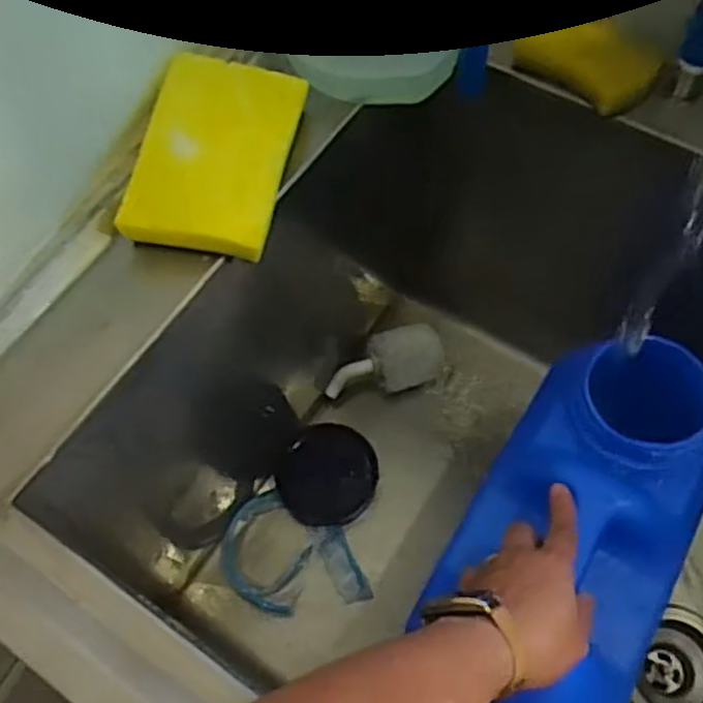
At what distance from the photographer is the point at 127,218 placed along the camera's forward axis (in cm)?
48.6

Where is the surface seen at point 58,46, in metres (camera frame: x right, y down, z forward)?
(-0.181, -0.189, 0.462)

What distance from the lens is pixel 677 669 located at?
0.766 m

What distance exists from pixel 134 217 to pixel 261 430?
0.425 m

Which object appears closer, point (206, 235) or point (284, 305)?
point (206, 235)

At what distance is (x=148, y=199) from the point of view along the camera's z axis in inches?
19.29

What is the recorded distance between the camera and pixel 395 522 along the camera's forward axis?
0.797m

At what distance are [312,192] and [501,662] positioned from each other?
576 millimetres

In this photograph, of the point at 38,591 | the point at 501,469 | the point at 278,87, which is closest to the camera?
the point at 38,591

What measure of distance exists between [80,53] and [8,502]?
0.925 feet

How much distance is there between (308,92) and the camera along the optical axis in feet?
1.829

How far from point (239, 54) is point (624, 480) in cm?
43.5

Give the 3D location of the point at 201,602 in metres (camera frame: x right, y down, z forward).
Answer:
(-0.154, 0.257, 0.765)

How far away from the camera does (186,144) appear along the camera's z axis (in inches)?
19.82

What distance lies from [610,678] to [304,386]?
1.472ft

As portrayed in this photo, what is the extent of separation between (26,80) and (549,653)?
1.487 feet

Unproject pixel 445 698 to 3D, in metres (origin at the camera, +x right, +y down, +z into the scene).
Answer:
(0.043, 0.161, 0.347)

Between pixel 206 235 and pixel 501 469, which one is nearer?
pixel 206 235

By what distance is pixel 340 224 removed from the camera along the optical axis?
869 mm

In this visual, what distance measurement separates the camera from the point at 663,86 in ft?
1.832

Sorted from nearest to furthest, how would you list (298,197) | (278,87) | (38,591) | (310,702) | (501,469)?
(310,702) → (38,591) → (278,87) → (501,469) → (298,197)

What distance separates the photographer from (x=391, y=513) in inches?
31.57
